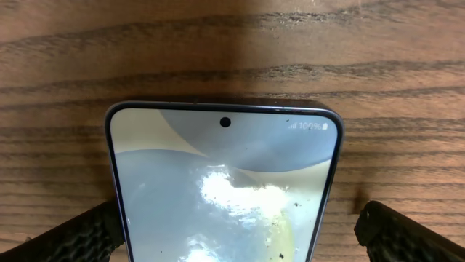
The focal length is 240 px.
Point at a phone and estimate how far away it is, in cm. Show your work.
Location: (223, 167)
Edge pixels: (114, 181), (330, 181)
Apparent span = 330 − 114 = 216 px
Real span ≈ 7.9 cm
Distance = focal length × real span ÷ apparent span = 240 × 7.9 ÷ 216 = 8.8 cm
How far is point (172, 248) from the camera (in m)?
0.097
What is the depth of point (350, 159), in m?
0.088
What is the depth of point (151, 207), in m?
0.089
